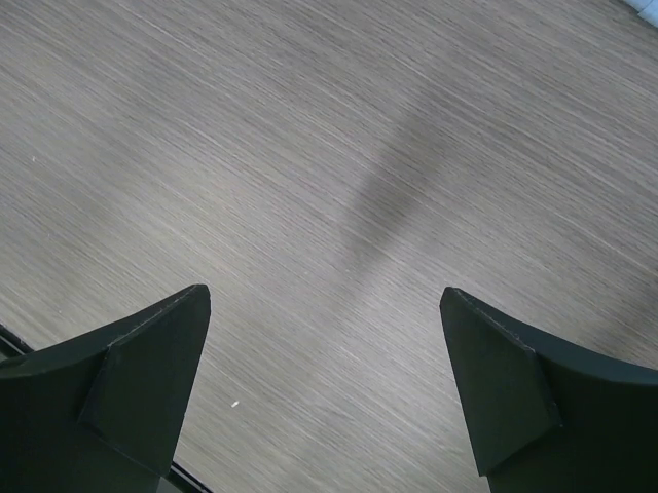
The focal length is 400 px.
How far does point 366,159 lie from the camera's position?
0.29 meters

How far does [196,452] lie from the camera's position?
375 mm

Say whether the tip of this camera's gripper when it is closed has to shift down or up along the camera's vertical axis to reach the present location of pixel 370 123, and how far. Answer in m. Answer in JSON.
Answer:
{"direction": "up", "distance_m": 0.105}

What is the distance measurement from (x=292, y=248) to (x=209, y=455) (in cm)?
21.9

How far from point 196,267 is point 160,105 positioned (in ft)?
0.44

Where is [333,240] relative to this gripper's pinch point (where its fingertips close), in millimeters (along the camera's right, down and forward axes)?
(5, -22, 159)

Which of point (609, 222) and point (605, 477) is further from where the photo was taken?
point (609, 222)

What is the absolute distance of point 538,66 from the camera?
25.8 cm

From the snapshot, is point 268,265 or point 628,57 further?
point 268,265

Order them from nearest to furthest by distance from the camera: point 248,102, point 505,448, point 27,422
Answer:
point 27,422 → point 505,448 → point 248,102

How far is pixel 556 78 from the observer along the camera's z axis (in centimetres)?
25.6

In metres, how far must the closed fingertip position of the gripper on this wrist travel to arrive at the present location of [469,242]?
0.17

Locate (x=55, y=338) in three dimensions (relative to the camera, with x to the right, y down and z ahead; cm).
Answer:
(-27.0, 9.1, 39.1)

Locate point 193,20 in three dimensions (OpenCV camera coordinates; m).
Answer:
(-0.104, -0.172, 0.303)

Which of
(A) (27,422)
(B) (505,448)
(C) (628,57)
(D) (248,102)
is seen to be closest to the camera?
(A) (27,422)

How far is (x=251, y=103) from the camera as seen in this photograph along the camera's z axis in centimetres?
30.4

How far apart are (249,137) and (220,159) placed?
0.03 meters

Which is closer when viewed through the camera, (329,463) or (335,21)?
(335,21)

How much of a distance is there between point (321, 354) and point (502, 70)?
24.6 centimetres

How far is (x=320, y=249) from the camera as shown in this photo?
0.31 meters

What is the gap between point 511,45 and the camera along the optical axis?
0.26m

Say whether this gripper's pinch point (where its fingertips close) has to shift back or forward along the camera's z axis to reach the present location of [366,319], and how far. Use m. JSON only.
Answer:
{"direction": "forward", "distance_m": 0.164}

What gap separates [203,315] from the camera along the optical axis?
0.14 metres

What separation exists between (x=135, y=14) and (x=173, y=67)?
51mm

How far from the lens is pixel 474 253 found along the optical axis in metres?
0.29

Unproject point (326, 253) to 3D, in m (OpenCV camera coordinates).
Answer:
(-0.003, 0.006, 0.311)

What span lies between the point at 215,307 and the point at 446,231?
0.20m
